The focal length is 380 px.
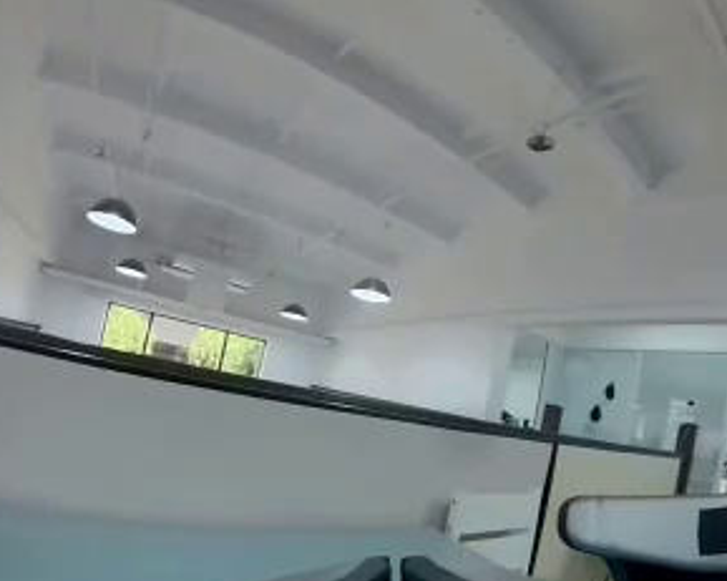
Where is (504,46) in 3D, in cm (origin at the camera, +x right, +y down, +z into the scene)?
(93.2, -173.5, 242.6)

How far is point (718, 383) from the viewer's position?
10.663ft

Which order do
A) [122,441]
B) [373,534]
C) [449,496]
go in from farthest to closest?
[449,496] > [373,534] > [122,441]

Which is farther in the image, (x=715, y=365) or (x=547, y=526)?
(x=715, y=365)

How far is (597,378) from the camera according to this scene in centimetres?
446.8

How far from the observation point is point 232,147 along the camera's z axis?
4116 millimetres

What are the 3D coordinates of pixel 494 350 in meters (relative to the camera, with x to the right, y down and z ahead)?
(1.504, 0.664, 4.176)

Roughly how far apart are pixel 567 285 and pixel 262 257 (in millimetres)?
4399

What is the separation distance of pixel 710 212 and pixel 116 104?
216.83 inches

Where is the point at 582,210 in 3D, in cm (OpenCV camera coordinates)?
(222.7, -90.7, 363.8)

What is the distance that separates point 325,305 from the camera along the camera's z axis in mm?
6113

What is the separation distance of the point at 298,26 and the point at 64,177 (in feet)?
12.29

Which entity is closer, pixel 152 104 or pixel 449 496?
pixel 449 496

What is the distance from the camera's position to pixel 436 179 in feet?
13.52

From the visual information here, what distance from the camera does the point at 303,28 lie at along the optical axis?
282.4cm

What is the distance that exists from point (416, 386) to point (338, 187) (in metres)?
2.74

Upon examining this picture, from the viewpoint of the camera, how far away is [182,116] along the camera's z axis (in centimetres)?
366.1

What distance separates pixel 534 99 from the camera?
109.85 inches

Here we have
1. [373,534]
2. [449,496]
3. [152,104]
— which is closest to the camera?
[373,534]

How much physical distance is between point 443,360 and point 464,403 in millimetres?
637

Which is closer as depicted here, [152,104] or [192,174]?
[152,104]

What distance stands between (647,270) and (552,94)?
5.569 ft

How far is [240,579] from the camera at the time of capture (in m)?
0.40
